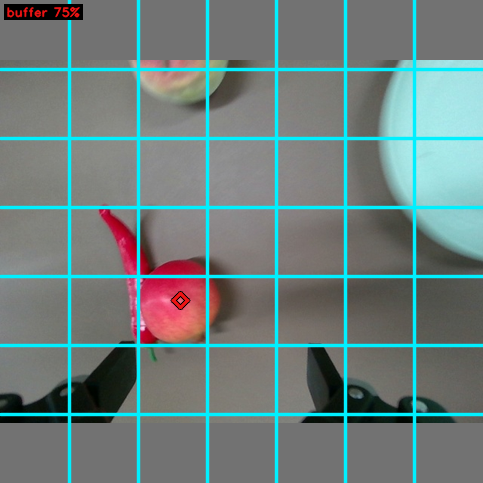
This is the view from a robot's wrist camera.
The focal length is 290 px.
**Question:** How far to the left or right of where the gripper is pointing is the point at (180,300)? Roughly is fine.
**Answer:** left by 0.04 meters

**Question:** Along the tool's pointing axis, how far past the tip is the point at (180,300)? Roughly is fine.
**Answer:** 0.09 meters

